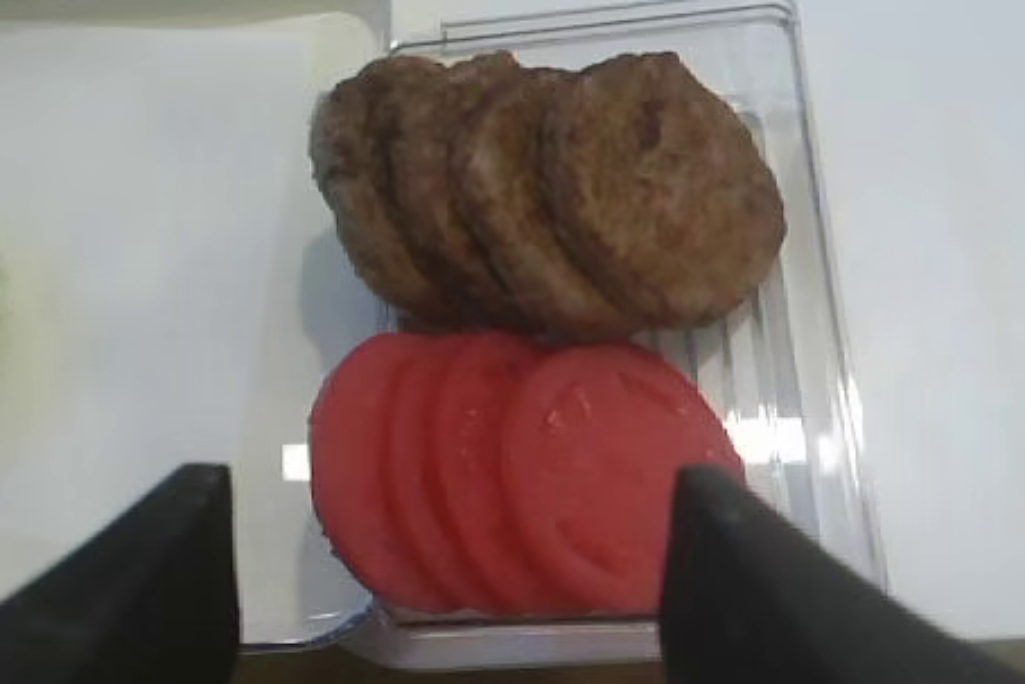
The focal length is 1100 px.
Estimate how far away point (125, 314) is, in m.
0.39
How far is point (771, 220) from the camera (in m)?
0.35
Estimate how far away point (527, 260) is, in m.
0.31
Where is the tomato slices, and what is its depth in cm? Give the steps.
Pixel: (515, 470)
Endpoints: (523, 618), (529, 343)
Apparent span = √((529 - 523)² + (618 - 343)²) = 275 px
Physical span ≈ 8.0 cm
Distance from the camera = focal length · physical span / apparent span = 1100 · 8.0 / 275 = 32.0 cm
